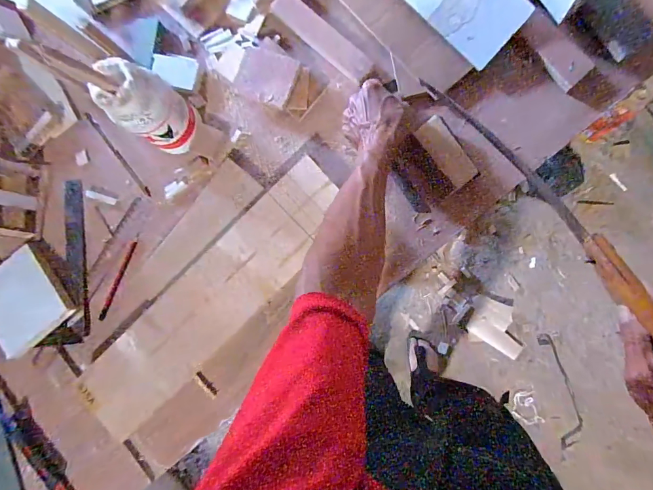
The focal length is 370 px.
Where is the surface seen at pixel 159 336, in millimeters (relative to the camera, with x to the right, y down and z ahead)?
(-231, 130, 541)

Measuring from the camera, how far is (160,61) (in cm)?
59.2

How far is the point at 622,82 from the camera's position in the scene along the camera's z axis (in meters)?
0.480

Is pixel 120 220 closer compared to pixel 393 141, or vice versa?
pixel 393 141

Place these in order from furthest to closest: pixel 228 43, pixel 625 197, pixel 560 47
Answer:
pixel 625 197 > pixel 228 43 > pixel 560 47

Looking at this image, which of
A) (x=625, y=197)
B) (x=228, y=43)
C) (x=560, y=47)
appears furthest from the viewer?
(x=625, y=197)

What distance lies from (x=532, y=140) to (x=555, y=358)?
93.7cm

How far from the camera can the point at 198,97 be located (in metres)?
0.595

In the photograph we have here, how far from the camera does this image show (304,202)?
517 mm

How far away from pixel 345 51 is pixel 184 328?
456 mm

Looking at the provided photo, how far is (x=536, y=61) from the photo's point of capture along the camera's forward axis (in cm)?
49.6

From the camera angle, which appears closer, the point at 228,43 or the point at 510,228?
the point at 228,43

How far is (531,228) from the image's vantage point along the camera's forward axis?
3.723ft

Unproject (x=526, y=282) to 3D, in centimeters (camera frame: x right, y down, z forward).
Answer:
(67.8, 12.6, 116.7)

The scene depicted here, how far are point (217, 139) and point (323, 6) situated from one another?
0.250m

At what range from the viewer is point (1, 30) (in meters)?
0.617

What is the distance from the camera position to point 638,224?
105.4cm

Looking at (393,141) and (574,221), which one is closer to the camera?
(393,141)

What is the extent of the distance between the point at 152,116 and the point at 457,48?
416 millimetres

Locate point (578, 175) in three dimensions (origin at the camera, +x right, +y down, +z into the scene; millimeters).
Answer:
(822, -226, 1126)

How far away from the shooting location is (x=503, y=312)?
1185 millimetres

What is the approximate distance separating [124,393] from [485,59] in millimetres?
687

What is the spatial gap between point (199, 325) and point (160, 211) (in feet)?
0.600
